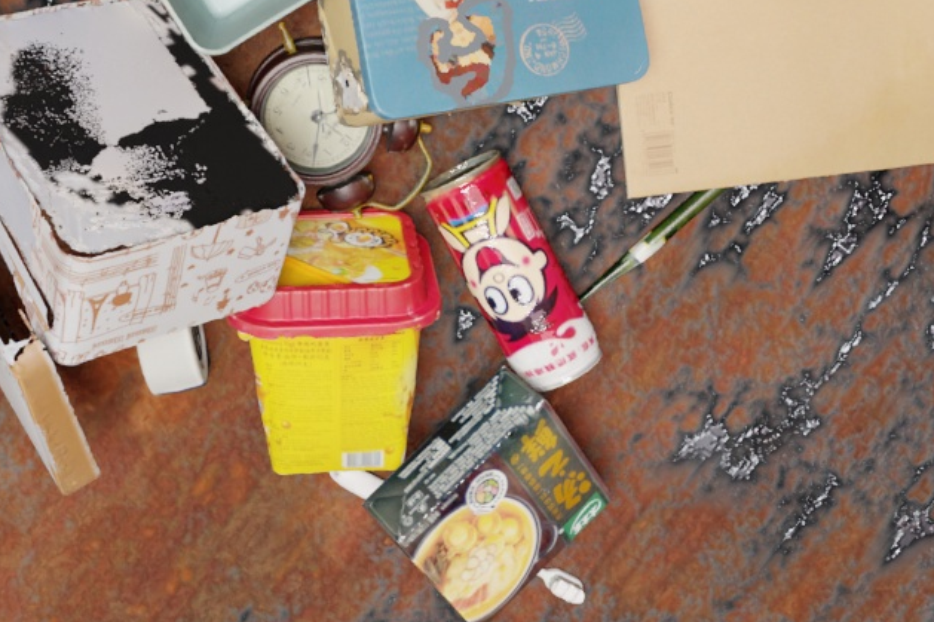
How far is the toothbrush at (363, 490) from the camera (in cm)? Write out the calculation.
Edge pixels: (337, 472), (586, 596)
True size across the view ≈ 17.1 cm
Apparent size = √((586 − 337)² + (596 − 472)²) = 278 px
Focal length ≈ 1360 px
Distance = focal length × true size ÷ apparent size = 1360 × 17.1 ÷ 278 = 83.7 cm
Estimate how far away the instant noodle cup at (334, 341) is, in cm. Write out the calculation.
Edge pixels: (330, 212), (330, 473)
True size across the view ≈ 14.8 cm
Apparent size = 473 − 212 = 261 px
Distance = focal length × true size ÷ apparent size = 1360 × 14.8 ÷ 261 = 77.1 cm
